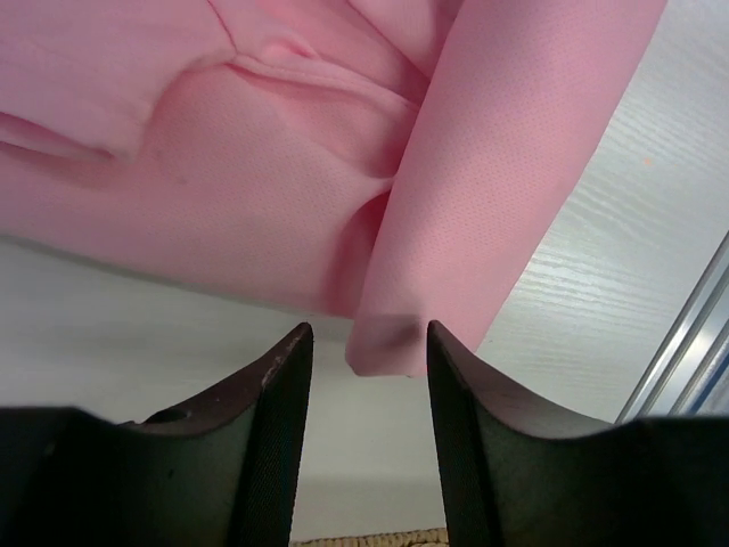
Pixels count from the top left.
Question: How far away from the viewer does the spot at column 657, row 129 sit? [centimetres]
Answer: 20.2

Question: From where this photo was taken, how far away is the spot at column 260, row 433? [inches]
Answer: 3.2

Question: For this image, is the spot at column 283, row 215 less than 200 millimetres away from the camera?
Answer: yes

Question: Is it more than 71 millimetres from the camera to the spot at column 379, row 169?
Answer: yes

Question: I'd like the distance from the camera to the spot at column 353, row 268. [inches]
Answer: 7.0

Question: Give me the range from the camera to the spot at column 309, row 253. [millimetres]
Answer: 170

